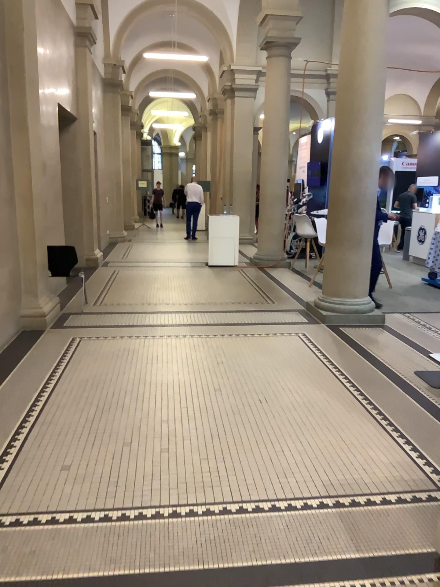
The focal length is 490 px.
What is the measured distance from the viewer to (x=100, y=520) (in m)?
2.25

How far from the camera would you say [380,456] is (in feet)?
9.27

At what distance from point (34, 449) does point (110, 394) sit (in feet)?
2.67

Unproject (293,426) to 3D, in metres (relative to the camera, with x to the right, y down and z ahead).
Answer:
(0.48, 0.90, 3.15)

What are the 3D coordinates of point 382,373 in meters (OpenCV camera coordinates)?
(1.36, 0.72, 4.07)

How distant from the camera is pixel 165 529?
2203 millimetres

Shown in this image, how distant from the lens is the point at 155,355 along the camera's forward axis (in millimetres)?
4438

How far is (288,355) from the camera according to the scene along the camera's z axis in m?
4.49

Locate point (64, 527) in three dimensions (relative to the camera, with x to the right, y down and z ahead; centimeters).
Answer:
(-69, 108, 220)

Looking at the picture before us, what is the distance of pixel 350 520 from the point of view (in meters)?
2.28

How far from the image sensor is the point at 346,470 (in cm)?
268

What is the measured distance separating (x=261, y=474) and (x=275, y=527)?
41cm

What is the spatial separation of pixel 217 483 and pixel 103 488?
0.58 meters

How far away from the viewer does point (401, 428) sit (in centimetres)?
314

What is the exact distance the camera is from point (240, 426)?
10.3 feet

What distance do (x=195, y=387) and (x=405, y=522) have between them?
183cm
